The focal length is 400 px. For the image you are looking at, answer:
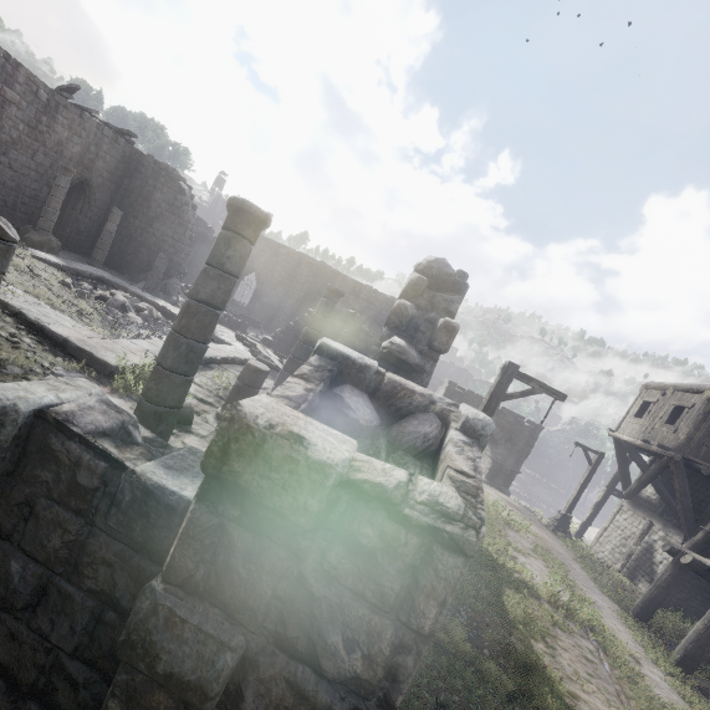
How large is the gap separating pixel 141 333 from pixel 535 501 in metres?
56.2

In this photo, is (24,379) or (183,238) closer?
(24,379)

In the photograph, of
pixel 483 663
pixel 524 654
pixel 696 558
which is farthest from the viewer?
pixel 696 558

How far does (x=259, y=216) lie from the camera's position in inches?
207

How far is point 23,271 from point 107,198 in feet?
47.2

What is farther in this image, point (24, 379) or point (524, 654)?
point (524, 654)

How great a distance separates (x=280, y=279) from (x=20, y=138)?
17704 millimetres

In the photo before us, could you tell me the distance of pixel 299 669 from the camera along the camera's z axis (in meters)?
1.91

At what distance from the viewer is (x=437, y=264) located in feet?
18.1

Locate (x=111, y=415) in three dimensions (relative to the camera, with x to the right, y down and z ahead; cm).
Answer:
(-167, 42, 264)

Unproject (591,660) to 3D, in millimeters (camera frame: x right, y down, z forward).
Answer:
(4607, 5992, 7809)

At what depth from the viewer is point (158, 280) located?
20357 mm

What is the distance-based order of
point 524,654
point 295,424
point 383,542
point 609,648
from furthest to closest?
point 609,648
point 524,654
point 295,424
point 383,542

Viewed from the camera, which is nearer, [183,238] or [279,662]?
[279,662]

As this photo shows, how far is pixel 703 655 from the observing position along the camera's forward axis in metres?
9.71

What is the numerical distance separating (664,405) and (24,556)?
2235 cm

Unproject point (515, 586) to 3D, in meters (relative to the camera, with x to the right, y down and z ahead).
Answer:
(3.78, 5.48, 9.42)

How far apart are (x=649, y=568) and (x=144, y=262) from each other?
2937 centimetres

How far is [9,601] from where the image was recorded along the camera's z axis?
8.09 feet

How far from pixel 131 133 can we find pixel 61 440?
84.9ft

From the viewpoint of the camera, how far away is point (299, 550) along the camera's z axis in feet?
6.27

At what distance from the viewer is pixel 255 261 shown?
32579 millimetres

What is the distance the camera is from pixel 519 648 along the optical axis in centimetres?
705
